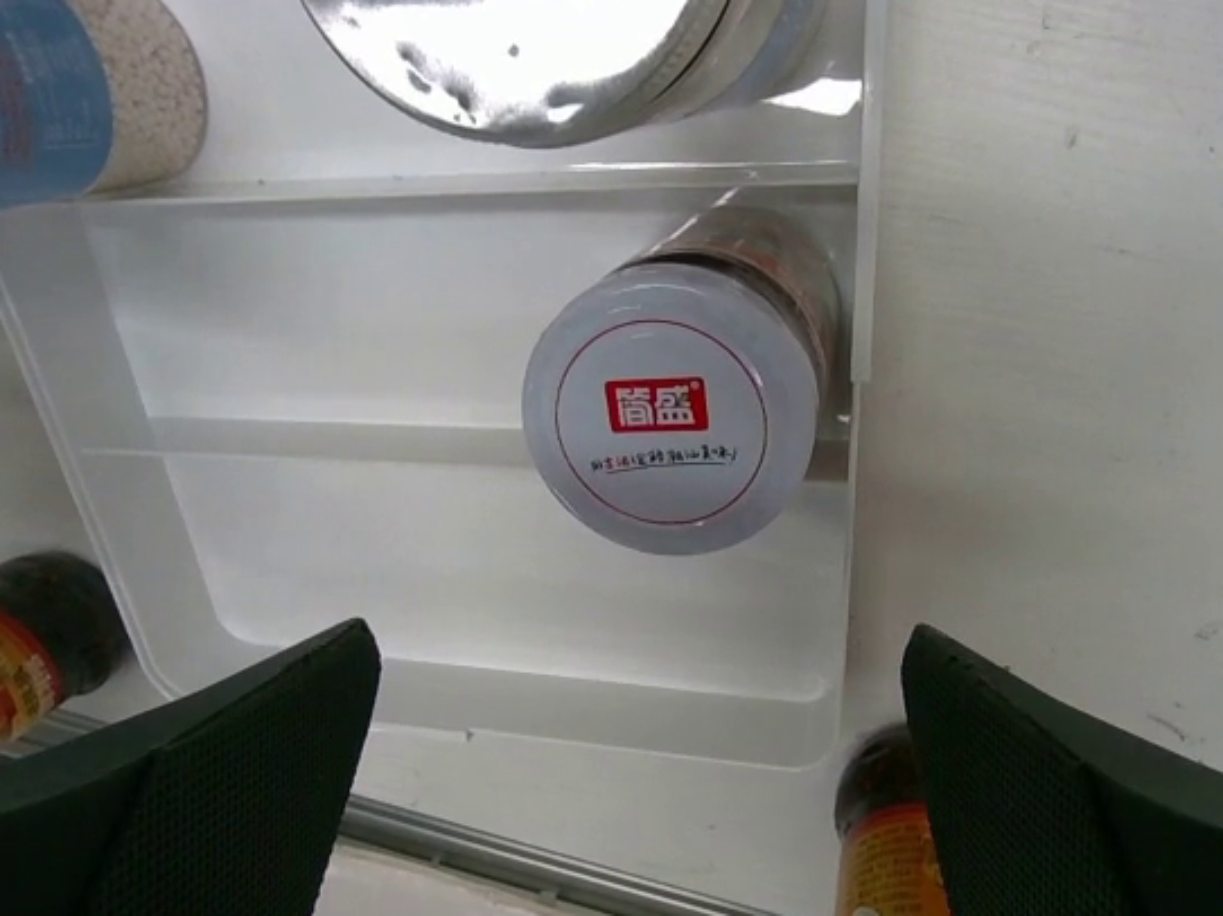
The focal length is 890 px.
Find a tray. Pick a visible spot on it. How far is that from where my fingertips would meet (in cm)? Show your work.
Where the fingertips would meet: at (637, 642), depth ≈ 14.9 cm
Tray: at (271, 348), depth ≈ 30.5 cm
Ahead = object depth - fingertip depth = 30.5 - 14.9 = 15.6 cm
Right of the fingertips ≈ -13.4 cm
Down from the fingertips ≈ -8.4 cm
Total distance = √(ahead² + right² + down²) = √(15.6² + (-13.4)² + (-8.4)²) = 22.2 cm
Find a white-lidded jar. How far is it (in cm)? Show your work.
Position in the image: (678, 384)
Edge pixels: (619, 269), (781, 511)
Size in the image = √((781 - 619)² + (511 - 269)²) = 291 px
Physical size ≈ 5.9 cm
Depth = focal length · physical size / size in the image = 890 · 5.9 / 291 = 18.0 cm
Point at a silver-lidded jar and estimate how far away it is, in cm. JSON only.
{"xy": [497, 66], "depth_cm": 10.5}
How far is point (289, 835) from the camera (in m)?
0.118
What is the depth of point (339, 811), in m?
0.136
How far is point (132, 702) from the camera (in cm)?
42.0
